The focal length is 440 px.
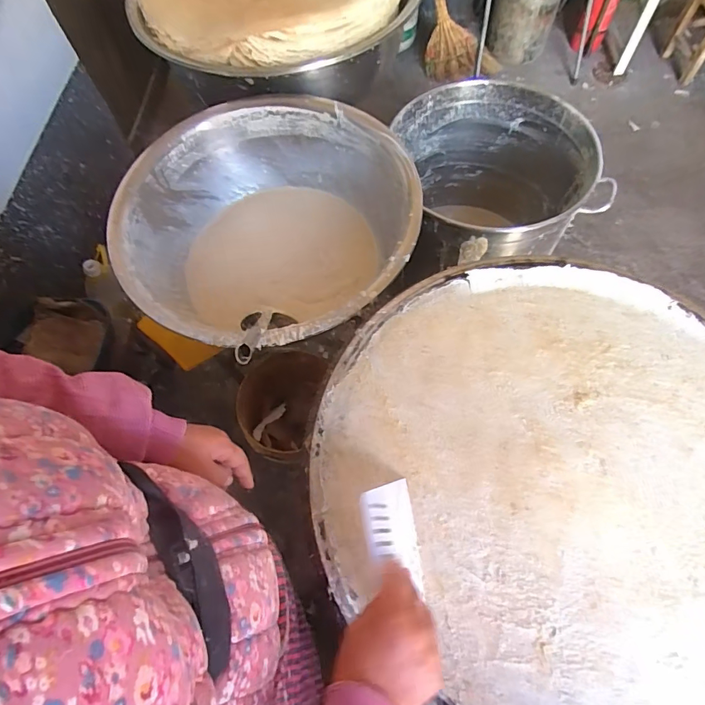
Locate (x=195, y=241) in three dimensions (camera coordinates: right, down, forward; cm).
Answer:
(-34.2, -24.2, 95.4)

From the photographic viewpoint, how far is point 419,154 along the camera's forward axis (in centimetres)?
136.3

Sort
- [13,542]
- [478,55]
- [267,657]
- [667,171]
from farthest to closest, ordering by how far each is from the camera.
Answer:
[478,55], [667,171], [267,657], [13,542]

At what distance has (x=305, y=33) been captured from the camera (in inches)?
34.89

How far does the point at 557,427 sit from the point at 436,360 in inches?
6.77

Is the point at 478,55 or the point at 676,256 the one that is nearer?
the point at 676,256

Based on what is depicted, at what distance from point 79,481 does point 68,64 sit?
5.139ft

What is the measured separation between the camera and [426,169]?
1429 millimetres

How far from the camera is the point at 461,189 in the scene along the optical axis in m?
1.507

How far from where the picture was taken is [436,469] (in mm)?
539

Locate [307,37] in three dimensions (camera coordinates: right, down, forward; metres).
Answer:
(-0.092, -0.640, 0.892)

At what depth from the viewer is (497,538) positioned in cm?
50.2

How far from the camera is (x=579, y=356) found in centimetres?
59.6

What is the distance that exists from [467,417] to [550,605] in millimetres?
220

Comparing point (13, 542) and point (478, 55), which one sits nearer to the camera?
point (13, 542)

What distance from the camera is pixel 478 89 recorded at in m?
1.194

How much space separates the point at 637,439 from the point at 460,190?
1.173 m

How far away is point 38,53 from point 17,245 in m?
0.526

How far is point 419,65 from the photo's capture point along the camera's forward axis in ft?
6.991

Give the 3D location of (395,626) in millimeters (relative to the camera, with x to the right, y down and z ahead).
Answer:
(35, 224, 358)

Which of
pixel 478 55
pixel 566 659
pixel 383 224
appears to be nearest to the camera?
pixel 566 659

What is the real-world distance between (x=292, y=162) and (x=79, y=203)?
2.440 ft

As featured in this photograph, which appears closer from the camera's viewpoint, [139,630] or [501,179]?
[139,630]
